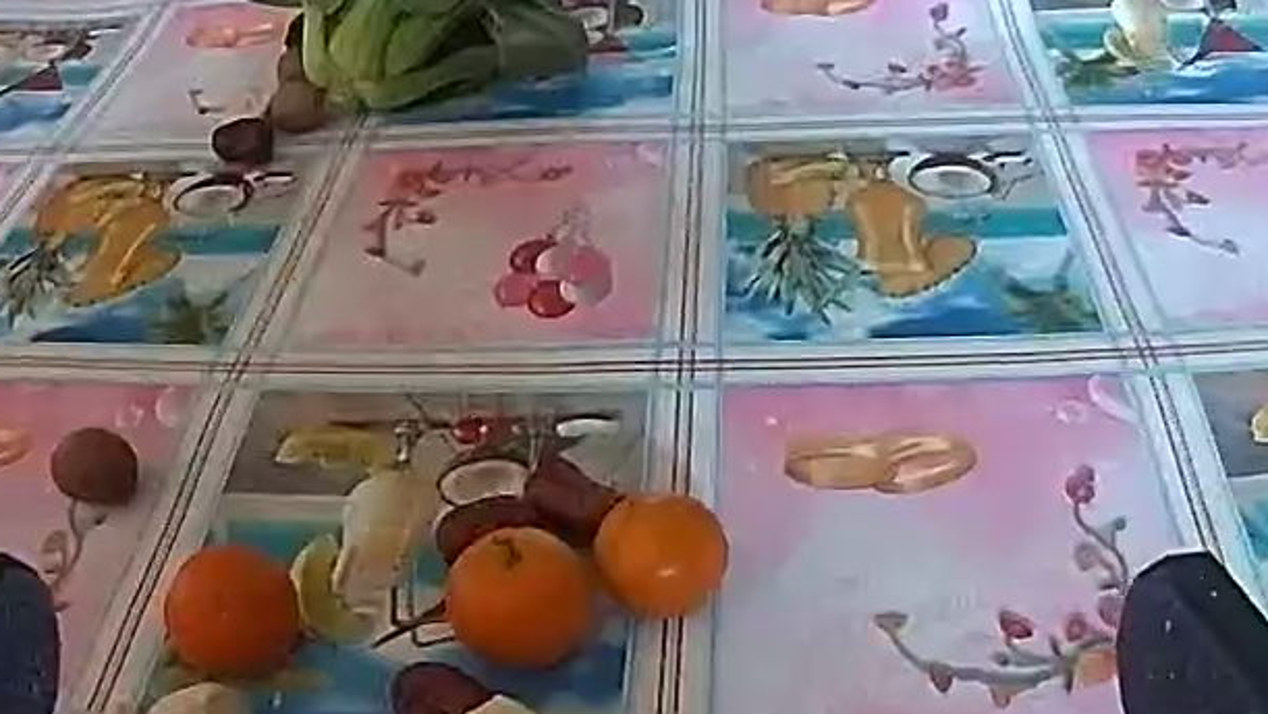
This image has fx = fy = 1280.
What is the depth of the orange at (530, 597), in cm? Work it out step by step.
True span: about 3.6 cm
Edge pixels: (447, 597), (598, 597)
Span in pixels = 598 - 447 = 151 px
Depth = focal length * true span / span in pixels = 1280 * 3.6 / 151 = 30.5 cm
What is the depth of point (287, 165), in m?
0.516
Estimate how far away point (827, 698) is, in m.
0.283
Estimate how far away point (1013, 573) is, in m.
0.307
